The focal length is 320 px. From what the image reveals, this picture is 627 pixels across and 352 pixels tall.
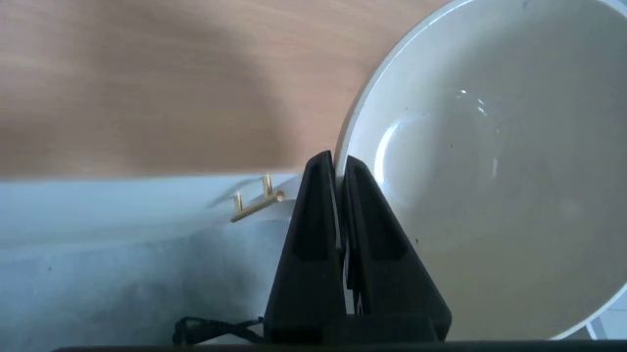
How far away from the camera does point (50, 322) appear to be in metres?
0.697

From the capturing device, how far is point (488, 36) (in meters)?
0.139

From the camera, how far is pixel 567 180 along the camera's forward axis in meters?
0.161

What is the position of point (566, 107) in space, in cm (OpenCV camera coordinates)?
(12.5, -3.5, 15.3)

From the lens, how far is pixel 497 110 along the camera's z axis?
164 mm

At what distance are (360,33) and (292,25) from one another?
0.303 ft

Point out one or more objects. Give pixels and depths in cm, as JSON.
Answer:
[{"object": "large bowl", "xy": [491, 166], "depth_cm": 17.2}]

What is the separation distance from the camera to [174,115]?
0.618 feet

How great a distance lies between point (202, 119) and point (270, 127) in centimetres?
4.9

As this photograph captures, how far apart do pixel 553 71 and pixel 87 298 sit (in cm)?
93.7

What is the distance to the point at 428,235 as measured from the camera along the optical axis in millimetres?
170

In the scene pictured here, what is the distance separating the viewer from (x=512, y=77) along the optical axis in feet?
0.505

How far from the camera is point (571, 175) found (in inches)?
6.29

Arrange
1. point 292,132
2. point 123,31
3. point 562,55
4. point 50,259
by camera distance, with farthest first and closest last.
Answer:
point 50,259 > point 292,132 > point 123,31 > point 562,55

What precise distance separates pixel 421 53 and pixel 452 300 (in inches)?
4.62

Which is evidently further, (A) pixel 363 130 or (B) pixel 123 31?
(B) pixel 123 31

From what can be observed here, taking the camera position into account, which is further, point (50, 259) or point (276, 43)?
point (50, 259)

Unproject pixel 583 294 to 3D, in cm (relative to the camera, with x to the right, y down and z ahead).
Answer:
(12.6, 5.4, 14.5)
